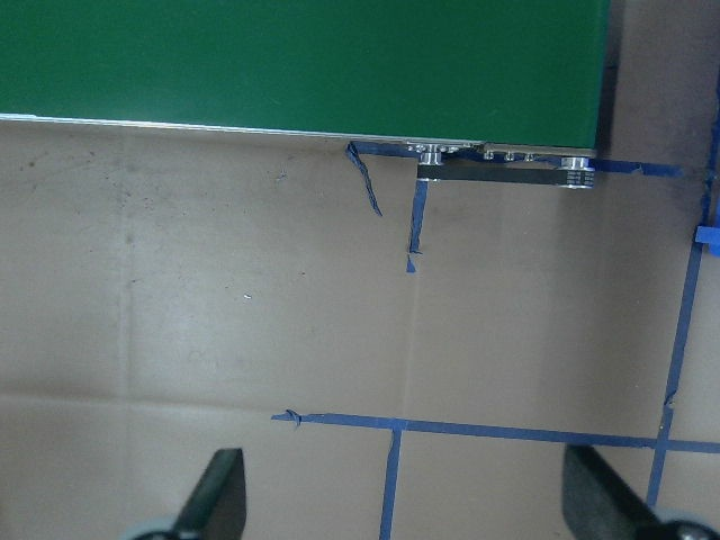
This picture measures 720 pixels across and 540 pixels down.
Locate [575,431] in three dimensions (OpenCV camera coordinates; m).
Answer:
(0.190, 0.144, 0.467)

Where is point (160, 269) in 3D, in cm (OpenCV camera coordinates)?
(-17.5, -0.1, 45.3)

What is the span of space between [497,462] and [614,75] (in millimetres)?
345

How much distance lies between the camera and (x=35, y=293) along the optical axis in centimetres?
45.7

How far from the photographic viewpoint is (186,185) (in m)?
0.44

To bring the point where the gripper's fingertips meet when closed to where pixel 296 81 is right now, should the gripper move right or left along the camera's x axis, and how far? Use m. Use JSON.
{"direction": "left", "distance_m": 0.057}

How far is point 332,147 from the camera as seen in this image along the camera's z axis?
43.5cm

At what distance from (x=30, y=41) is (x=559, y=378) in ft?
1.60

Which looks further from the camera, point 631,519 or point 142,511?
point 142,511

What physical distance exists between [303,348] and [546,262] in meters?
0.22

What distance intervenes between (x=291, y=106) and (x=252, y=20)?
62 millimetres

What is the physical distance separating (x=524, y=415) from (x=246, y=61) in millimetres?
369

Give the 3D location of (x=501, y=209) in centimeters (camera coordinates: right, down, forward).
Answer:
(11.7, -5.1, 44.0)

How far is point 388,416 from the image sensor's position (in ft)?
1.54

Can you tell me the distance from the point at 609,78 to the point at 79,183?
0.45 metres

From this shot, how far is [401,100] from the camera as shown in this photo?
36.0 cm

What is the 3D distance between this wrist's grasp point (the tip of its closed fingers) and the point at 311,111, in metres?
0.27

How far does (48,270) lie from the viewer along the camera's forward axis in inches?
17.88

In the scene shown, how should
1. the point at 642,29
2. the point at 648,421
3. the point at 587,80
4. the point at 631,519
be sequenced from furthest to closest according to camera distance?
the point at 648,421
the point at 642,29
the point at 587,80
the point at 631,519

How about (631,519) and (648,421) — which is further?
(648,421)

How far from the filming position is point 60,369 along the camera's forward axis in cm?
46.8

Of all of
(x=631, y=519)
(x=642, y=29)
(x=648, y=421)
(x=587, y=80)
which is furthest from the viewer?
(x=648, y=421)

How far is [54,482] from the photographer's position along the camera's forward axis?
484 mm

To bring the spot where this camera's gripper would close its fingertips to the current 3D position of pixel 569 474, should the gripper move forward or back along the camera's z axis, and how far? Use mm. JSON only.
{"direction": "back", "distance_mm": 20}

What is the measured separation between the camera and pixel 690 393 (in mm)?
460

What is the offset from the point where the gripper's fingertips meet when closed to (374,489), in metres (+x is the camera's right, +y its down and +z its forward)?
(-0.001, 0.144, 0.319)
